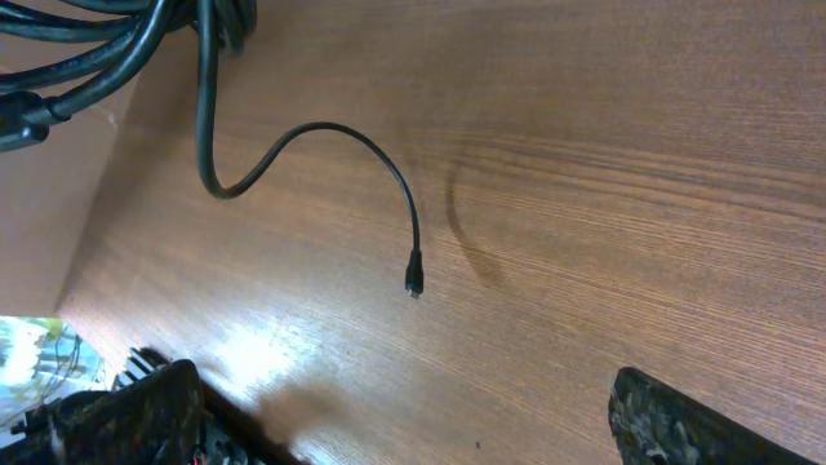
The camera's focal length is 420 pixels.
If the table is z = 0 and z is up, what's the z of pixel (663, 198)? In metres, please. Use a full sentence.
Pixel (663, 198) is 0.000 metres above the table.
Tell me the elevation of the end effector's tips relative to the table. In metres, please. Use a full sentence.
To bring its tips level with the table, the hand must descend 0.245 metres.
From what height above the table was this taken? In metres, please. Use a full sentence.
The lens's height over the table is 0.330 metres.
